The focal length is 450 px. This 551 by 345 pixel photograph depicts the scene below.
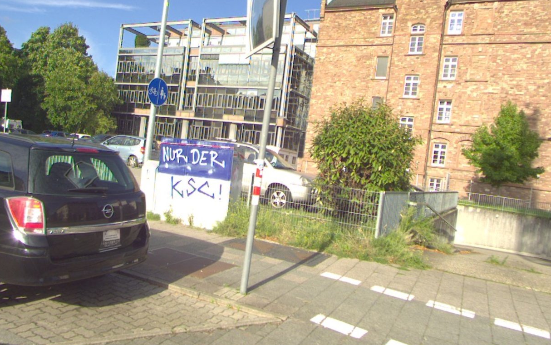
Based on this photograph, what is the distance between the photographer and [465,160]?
4126cm

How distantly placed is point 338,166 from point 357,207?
1017 millimetres

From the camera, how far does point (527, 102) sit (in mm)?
39236

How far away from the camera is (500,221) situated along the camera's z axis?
30.5 m

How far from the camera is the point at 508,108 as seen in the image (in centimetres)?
3358

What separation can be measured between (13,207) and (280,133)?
45.6 metres

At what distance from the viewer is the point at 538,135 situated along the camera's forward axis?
3226cm

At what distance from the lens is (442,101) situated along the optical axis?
42.4 meters

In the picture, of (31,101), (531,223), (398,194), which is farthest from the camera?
(31,101)

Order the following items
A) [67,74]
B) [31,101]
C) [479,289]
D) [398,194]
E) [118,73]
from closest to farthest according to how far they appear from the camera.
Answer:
[479,289] → [398,194] → [67,74] → [31,101] → [118,73]

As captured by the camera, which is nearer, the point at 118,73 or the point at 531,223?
the point at 531,223

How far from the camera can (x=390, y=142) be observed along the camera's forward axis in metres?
9.54

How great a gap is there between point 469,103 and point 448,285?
3816cm

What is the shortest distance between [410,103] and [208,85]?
2333cm

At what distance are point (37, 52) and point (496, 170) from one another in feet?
171

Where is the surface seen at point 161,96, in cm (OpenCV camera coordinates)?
(-254, -161, 973)

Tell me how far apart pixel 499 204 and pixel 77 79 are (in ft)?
143

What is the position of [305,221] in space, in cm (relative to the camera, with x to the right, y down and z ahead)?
(59, 95, 912)

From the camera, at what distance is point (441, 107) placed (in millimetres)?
42104

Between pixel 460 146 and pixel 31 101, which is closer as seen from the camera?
pixel 460 146

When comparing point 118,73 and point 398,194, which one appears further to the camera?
point 118,73

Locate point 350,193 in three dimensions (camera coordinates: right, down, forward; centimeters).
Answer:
(167, 47, 1040)

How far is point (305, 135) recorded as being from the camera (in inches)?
2082
